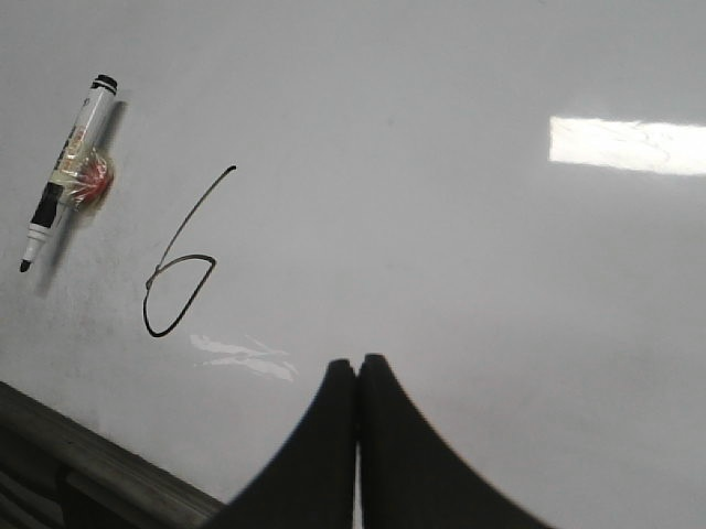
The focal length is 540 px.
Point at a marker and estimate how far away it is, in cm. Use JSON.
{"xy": [89, 123], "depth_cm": 36.2}
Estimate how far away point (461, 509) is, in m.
0.06
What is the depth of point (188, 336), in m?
0.30
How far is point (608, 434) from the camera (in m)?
0.20
